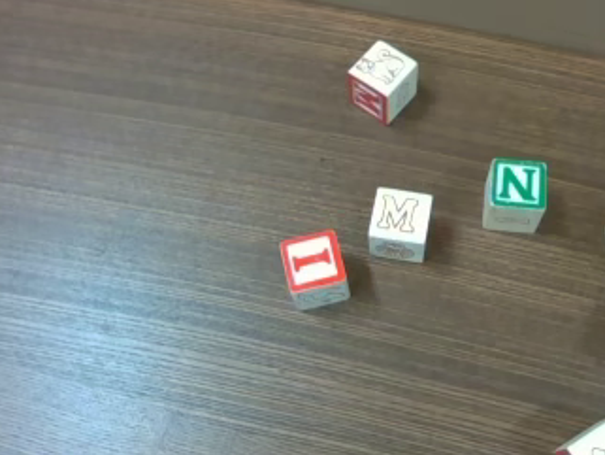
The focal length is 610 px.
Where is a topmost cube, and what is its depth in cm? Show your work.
Position in the image: (381, 72)
Edge pixels: (360, 107), (406, 56)
Size in the image = √((406 − 360)² + (107 − 56)²) = 69 px
Actual size ≈ 4.0 cm
Distance = focal length × actual size ÷ size in the image = 610 × 4.0 ÷ 69 = 35.4 cm
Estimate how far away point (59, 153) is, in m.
0.384
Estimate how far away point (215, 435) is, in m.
0.318
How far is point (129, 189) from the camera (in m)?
0.372
